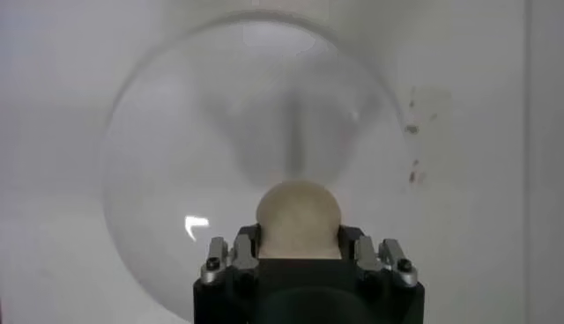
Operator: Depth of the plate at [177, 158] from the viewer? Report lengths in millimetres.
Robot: 300 mm
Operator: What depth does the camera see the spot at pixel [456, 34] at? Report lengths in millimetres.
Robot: 346 mm
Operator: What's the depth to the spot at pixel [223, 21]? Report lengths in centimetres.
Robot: 31.0 cm
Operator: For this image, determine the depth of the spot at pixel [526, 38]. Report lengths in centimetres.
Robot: 35.7 cm
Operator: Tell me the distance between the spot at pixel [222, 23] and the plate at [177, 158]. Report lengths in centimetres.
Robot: 15.1 cm
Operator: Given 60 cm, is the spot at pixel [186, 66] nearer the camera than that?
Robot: Yes
